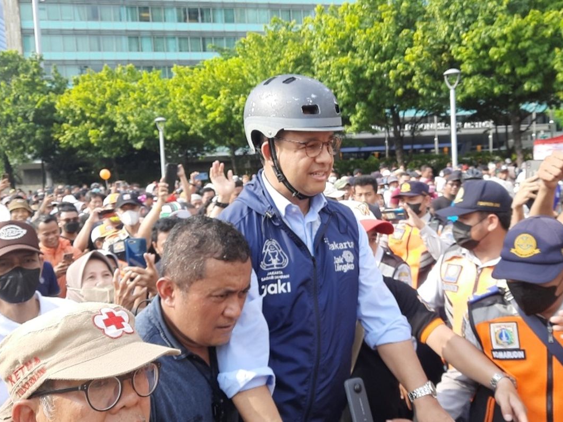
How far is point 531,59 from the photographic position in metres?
24.5

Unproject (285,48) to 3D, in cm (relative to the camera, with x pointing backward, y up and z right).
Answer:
(-3253, 851, 19)

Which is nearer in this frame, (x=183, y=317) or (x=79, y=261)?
(x=183, y=317)

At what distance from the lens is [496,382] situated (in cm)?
258

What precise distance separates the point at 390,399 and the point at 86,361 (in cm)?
146

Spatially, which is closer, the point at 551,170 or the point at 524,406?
the point at 524,406

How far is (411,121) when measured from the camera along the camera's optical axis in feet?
119

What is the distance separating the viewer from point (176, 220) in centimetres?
484

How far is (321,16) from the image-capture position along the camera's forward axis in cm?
2979

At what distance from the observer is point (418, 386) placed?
227cm

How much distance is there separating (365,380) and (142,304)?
3.92 ft

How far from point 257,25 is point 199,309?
6032 cm

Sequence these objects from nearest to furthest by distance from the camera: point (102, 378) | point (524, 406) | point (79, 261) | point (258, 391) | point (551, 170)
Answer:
1. point (102, 378)
2. point (258, 391)
3. point (524, 406)
4. point (551, 170)
5. point (79, 261)

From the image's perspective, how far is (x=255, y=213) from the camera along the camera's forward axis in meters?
2.30

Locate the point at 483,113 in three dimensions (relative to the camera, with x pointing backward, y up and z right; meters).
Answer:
(-32.37, 5.12, 10.56)

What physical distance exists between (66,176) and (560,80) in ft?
113

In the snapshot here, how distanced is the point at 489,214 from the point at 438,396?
130cm

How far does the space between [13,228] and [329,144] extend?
1975 millimetres

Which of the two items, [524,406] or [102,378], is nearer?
[102,378]

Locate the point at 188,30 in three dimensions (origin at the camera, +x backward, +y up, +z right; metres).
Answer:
(-58.10, 16.88, -8.75)

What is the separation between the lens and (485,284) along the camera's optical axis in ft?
11.8

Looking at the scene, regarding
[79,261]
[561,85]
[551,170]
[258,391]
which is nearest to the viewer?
[258,391]

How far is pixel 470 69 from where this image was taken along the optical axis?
2505 cm
